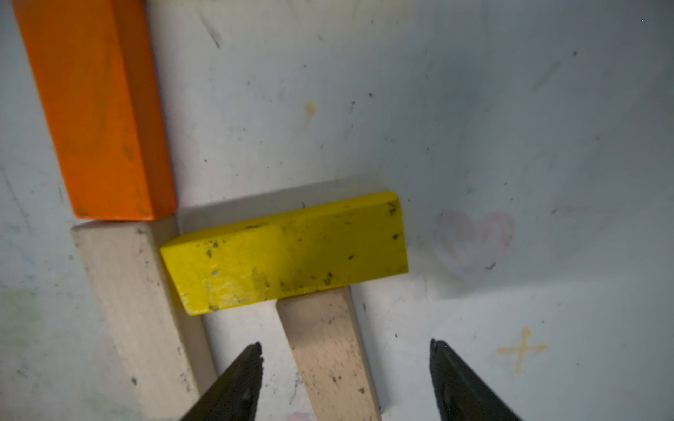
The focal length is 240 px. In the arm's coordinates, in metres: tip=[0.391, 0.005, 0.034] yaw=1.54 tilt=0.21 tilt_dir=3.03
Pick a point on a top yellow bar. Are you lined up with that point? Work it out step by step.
Top yellow bar: at (331, 246)
Going straight down, the gripper lands at: (341, 339)
Gap right in the image ≈ -0.004 m
Gap up in the image ≈ 0.040 m
Image right, in the arm's axes = (cos(yaw), sin(yaw)) = (cos(1.54), sin(1.54)) = (0.031, 1.000)
Image up, in the arm's axes = (-sin(yaw), cos(yaw)) = (-1.000, 0.031)
Move = gap right · image right + gap up · image up = -0.004 · (0.031, 1.000) + 0.040 · (-1.000, 0.031) = (-0.040, -0.003) m
New position = tip + move = (0.391, 0.005) + (-0.040, -0.003) = (0.351, 0.002) m
Distance to move = √((-0.040)² + (-0.003)²) = 0.040 m
Lined up (within 0.02 m)? 0.040 ≥ 0.02, so no
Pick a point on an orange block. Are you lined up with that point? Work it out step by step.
Orange block: at (85, 38)
Going straight down, the gripper lands at: (341, 339)
Gap right in the image ≈ -0.076 m
Gap up in the image ≈ 0.103 m
Image right, in the arm's axes = (cos(yaw), sin(yaw)) = (cos(1.54), sin(1.54)) = (0.031, 1.000)
Image up, in the arm's axes = (-sin(yaw), cos(yaw)) = (-1.000, 0.031)
Move = gap right · image right + gap up · image up = -0.076 · (0.031, 1.000) + 0.103 · (-1.000, 0.031) = (-0.105, -0.073) m
New position = tip + move = (0.391, 0.005) + (-0.105, -0.073) = (0.286, -0.068) m
Distance to move = √((-0.105)² + (-0.073)²) = 0.128 m
Lined up (within 0.02 m)? 0.128 ≥ 0.02, so no
